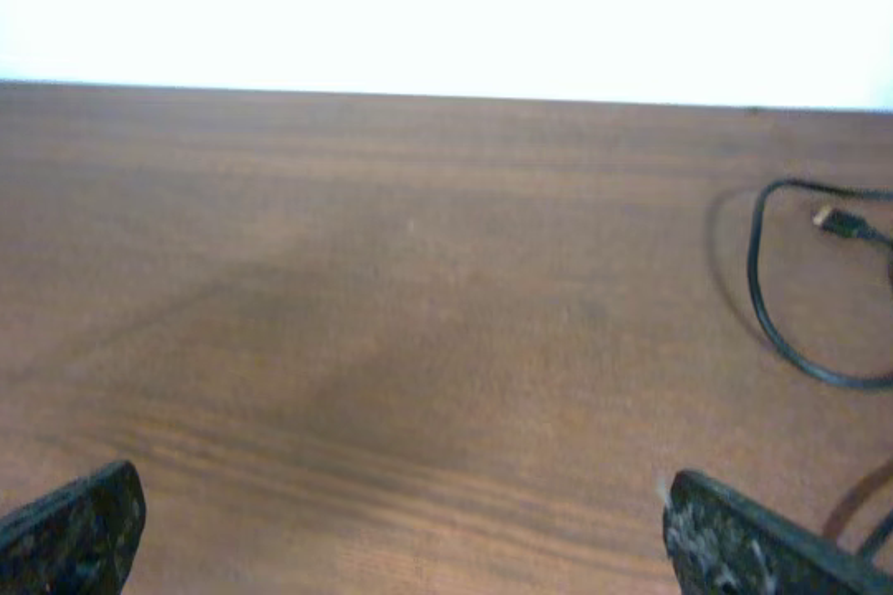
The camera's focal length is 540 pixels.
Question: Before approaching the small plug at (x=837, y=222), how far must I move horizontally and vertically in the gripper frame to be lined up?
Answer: Move 11.9 inches right and 1.5 inches down.

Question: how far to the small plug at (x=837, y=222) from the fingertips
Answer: I estimate 16.8 inches.

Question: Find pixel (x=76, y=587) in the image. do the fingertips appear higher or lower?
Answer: In the image, the fingertips appear higher than pixel (x=76, y=587).

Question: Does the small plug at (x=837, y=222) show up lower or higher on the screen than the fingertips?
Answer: In the photo, the small plug at (x=837, y=222) appears higher than the fingertips.

